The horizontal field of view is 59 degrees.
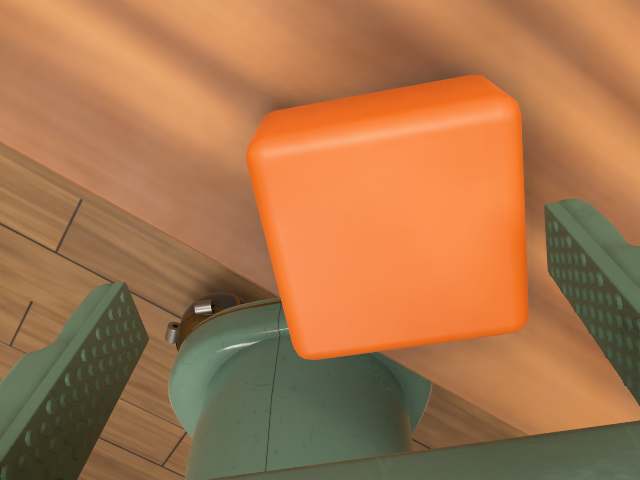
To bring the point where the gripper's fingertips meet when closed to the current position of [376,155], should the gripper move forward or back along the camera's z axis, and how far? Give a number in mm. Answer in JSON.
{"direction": "forward", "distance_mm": 27}

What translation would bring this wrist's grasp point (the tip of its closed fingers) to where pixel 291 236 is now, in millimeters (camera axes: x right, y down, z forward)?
(-13, -11, 40)

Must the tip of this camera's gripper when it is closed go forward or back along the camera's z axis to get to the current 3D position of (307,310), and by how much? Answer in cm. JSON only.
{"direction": "forward", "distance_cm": 5.2}

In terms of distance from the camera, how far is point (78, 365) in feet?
0.413

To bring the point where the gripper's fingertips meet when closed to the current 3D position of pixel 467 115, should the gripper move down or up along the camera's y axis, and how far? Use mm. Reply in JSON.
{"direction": "up", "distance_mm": 48}

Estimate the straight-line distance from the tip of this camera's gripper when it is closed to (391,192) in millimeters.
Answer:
45

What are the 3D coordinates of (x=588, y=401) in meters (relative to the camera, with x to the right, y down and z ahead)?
(0.133, 0.080, 0.282)

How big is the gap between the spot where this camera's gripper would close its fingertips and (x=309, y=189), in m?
0.042

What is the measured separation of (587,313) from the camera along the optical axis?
0.121m

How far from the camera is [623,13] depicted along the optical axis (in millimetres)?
205

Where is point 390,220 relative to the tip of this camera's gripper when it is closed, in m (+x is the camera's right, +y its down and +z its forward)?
(0.020, -0.016, 0.036)

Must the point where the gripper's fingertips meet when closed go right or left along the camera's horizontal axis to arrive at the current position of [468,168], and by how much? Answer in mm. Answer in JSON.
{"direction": "right", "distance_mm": 44}

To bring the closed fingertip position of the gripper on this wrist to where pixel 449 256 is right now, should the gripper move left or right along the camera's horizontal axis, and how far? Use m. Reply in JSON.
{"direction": "right", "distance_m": 0.041}

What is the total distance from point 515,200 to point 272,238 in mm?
81

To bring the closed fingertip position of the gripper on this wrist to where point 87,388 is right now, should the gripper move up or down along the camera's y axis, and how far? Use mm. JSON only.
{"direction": "down", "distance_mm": 23}

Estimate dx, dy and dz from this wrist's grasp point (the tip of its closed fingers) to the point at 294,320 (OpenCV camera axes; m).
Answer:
(-0.013, 0.020, 0.055)

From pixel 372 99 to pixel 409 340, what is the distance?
0.290 ft

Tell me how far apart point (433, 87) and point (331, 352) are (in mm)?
103

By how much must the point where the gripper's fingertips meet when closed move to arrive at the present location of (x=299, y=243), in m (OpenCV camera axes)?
(-0.010, -0.008, 0.041)

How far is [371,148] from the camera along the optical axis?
0.585ft
